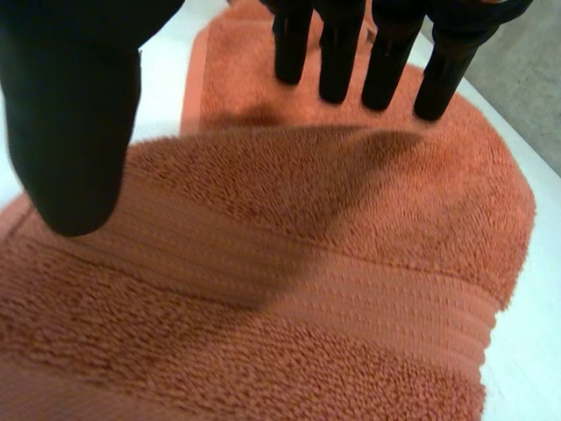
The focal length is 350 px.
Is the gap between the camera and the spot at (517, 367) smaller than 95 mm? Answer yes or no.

no

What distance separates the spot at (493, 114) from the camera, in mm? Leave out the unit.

615

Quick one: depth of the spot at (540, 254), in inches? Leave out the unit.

12.9

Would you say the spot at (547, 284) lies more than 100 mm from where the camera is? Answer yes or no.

yes

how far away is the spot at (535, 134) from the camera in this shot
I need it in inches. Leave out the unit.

24.2

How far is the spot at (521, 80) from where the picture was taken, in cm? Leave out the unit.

61.3

